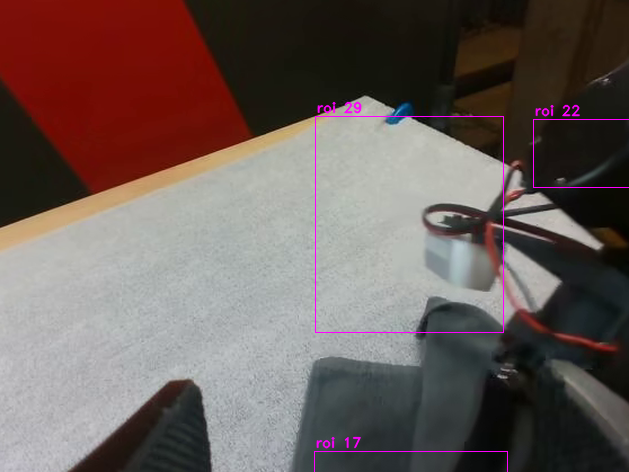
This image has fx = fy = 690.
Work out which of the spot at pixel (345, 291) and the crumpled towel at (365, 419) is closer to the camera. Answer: The crumpled towel at (365, 419) is closest.
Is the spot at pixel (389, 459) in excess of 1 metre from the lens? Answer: no
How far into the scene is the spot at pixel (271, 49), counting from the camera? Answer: 1.181 metres from the camera.
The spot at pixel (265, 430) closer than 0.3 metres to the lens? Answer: no
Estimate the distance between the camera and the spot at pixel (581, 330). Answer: Close to 0.302 metres.
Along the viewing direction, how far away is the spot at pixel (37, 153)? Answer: Around 1.026 metres.
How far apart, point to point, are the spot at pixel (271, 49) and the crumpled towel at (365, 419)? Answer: Looks like 0.814 metres.
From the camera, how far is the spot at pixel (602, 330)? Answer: Around 0.297 metres.
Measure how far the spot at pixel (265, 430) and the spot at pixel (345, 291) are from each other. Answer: roughly 0.173 metres
